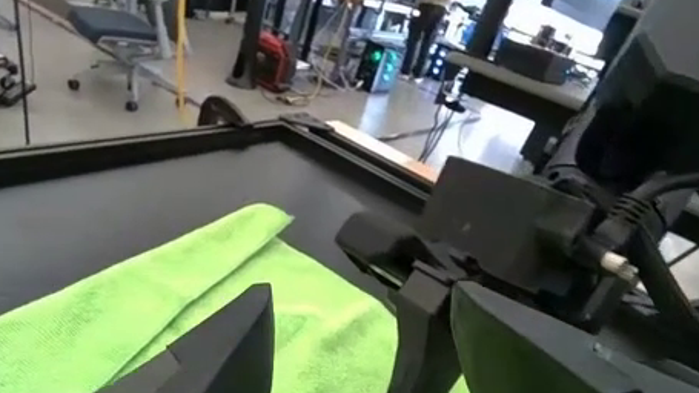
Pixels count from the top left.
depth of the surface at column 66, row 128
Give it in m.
2.483
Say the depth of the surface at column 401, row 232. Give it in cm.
24.6
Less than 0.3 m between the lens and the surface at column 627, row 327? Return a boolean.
false
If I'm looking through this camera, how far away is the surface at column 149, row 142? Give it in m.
0.527
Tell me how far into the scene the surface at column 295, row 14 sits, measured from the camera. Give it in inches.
180.0
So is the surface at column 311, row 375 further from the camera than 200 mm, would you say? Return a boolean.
true
